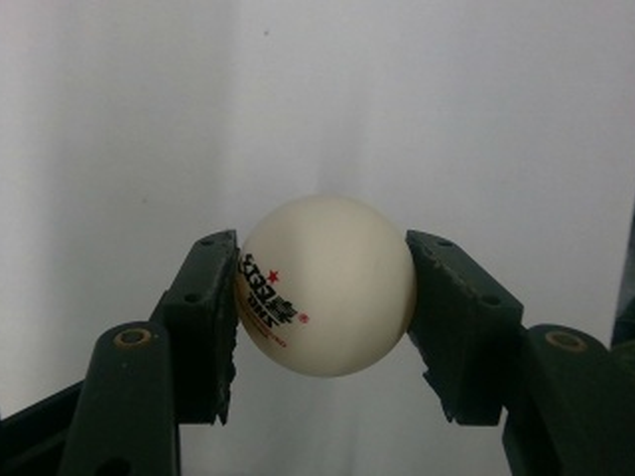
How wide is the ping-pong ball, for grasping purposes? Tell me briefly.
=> Best guess: 1.2in.
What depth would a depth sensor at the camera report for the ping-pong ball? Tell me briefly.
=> Maybe 2.6in.
